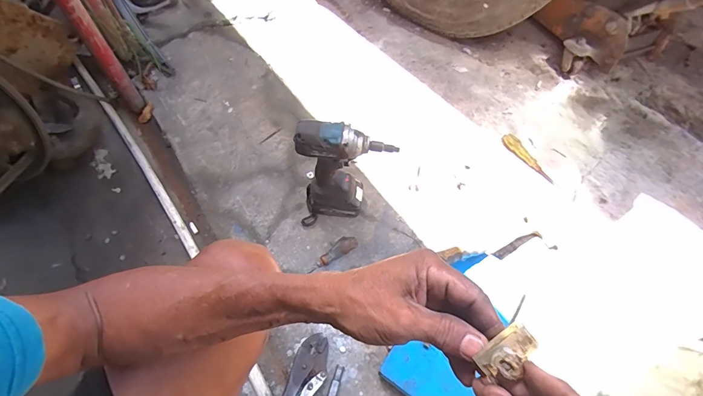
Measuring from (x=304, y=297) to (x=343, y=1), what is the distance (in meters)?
1.14

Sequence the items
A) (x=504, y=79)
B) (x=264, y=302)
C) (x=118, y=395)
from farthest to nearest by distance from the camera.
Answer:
(x=504, y=79)
(x=118, y=395)
(x=264, y=302)

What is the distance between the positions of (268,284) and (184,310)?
0.08 m

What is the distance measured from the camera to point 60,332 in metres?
0.27

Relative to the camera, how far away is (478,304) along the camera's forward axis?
0.818 ft

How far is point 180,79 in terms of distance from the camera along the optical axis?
0.94 metres

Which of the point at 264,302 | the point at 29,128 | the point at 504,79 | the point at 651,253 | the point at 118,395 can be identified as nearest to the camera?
the point at 264,302

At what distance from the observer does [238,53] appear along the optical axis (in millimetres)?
1006

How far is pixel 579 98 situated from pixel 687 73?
32.8 centimetres

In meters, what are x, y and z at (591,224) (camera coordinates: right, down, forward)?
(0.534, 0.058, 0.779)

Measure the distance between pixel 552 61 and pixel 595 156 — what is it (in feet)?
1.13

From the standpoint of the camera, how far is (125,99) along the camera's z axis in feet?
2.79

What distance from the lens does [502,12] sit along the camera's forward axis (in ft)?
2.97

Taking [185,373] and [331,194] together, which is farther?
[331,194]

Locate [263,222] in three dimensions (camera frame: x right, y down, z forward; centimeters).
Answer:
(-19.2, 5.3, 76.6)

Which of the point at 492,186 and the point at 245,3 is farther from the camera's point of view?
the point at 245,3

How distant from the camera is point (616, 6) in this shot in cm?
90.6

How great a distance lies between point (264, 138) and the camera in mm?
877

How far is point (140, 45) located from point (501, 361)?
107.1cm

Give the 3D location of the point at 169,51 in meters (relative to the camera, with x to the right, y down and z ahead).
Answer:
(-0.511, -0.411, 0.986)

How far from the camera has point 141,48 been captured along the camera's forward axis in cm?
91.7

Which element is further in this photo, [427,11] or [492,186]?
[427,11]

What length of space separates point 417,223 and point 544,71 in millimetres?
629
